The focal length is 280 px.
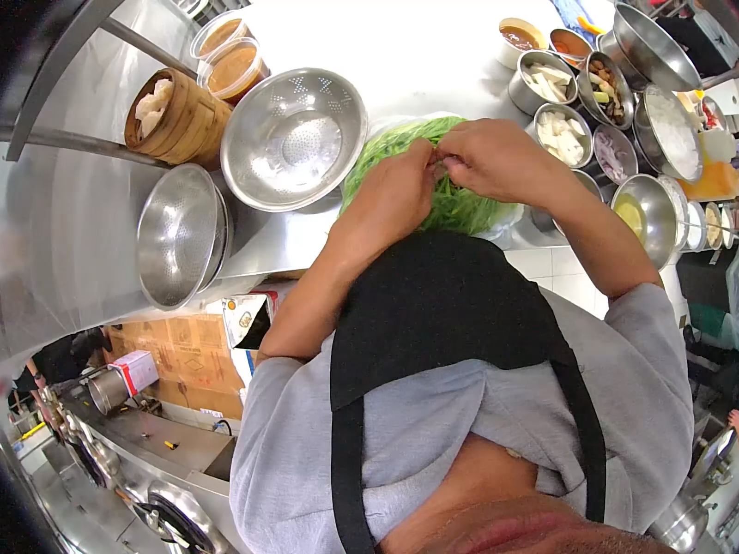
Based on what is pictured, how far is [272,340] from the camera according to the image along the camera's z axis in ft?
1.082

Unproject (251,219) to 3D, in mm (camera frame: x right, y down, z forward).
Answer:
(-225, -107, 496)

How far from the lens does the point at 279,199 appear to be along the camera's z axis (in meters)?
0.461

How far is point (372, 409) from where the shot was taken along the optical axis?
0.601 feet

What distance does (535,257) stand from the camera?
4.292 ft

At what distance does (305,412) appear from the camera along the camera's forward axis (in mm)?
203

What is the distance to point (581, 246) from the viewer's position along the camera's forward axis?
0.236m

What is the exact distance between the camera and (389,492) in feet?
0.422

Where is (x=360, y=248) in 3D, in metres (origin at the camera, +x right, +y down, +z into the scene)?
(-0.009, -0.026, 0.259)

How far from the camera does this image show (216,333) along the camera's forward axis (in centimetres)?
152.7

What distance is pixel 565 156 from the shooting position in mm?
359
